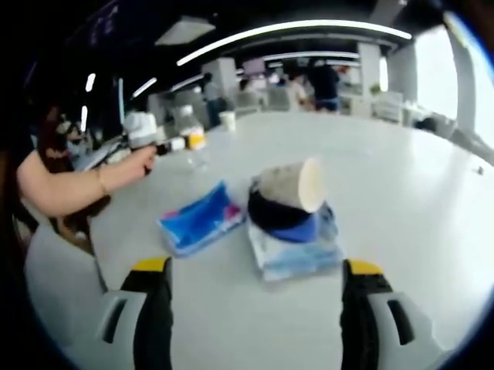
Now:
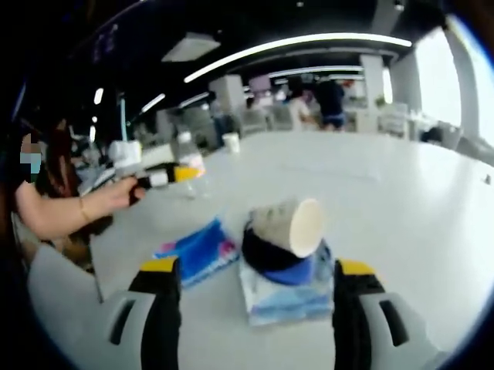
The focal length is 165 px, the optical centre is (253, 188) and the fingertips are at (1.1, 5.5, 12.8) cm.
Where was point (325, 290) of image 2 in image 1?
[331, 247]
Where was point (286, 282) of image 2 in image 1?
[294, 239]
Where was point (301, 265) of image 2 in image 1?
[306, 223]
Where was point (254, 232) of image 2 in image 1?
[260, 193]
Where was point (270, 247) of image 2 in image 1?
[276, 206]
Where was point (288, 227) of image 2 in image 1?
[296, 181]
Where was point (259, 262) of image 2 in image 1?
[266, 222]
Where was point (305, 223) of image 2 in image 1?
[310, 180]
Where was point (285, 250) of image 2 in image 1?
[291, 207]
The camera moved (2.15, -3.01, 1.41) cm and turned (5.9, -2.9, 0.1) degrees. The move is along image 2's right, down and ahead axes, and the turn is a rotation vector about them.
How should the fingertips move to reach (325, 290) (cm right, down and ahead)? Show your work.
In image 1: (331, 247)
Lens distortion: too large to triangulate
Depth by eye ≈ 15.4 cm
Right of the camera ≈ 8.5 cm
Down from the camera ≈ 12.1 cm
From the fingertips = (right, down, depth) - fingertips = (8.5, 12.1, 15.4) - (1.1, 5.5, 12.8) = (7.4, 6.6, 2.6) cm
If I closed now, would that point be between the fingertips? no
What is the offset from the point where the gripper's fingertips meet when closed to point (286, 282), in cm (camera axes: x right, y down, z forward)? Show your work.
In image 1: (294, 239)
Lens distortion: too large to triangulate
Depth by eye ≈ 17.9 cm
Right of the camera ≈ 4.2 cm
Down from the camera ≈ 11.8 cm
From the fingertips = (right, down, depth) - fingertips = (4.2, 11.8, 17.9) - (1.1, 5.5, 12.8) = (3.1, 6.3, 5.1) cm
If I closed now, would that point be between the fingertips? no
